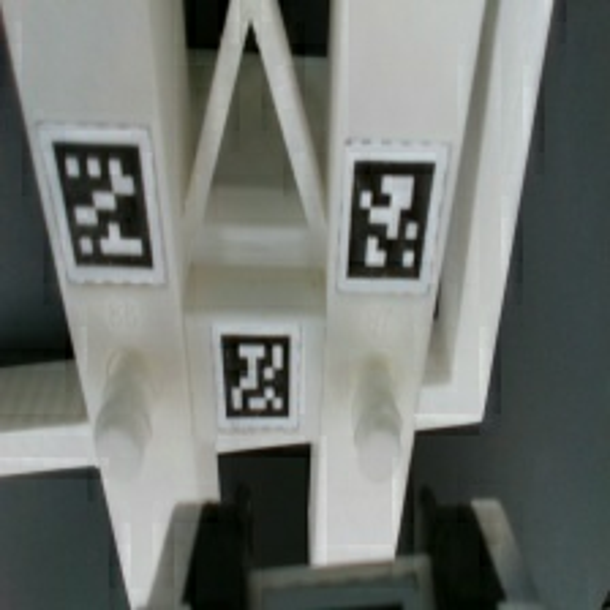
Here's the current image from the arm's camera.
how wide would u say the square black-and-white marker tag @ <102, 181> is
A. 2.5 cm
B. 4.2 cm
A. 2.5 cm
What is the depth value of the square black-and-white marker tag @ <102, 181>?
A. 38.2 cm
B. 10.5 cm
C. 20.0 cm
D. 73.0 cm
B. 10.5 cm
